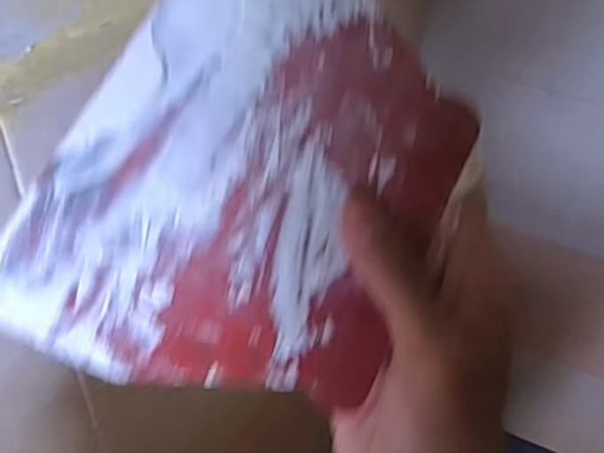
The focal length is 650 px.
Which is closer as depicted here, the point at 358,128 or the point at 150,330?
the point at 150,330

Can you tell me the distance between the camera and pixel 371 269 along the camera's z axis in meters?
0.23

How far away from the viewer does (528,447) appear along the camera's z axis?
4.628 ft

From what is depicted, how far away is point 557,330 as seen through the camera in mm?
1258

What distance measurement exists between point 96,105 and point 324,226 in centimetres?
8.7

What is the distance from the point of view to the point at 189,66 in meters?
0.23

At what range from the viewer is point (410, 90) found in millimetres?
260

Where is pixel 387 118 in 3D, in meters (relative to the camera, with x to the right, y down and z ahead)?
(0.034, -0.043, 0.255)

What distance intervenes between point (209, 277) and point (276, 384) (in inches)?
1.74

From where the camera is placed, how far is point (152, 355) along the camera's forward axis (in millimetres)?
212

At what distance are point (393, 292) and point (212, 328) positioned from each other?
63 mm

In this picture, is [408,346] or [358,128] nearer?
[408,346]

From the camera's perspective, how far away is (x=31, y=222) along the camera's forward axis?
7.98 inches

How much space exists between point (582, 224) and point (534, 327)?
25.4 cm

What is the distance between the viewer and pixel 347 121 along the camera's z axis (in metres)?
0.25

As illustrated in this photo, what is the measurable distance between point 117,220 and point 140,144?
2.6cm

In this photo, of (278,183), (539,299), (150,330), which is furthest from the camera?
(539,299)

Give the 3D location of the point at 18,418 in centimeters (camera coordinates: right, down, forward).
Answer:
(-15.9, 10.9, 38.9)

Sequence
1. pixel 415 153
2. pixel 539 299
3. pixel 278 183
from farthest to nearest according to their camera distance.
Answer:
pixel 539 299, pixel 415 153, pixel 278 183

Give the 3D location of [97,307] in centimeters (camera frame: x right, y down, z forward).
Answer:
(-6.2, 2.5, 20.7)

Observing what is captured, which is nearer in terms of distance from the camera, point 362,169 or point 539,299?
point 362,169

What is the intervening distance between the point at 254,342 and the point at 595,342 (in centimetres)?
117.1

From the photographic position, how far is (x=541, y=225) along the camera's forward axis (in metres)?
1.19
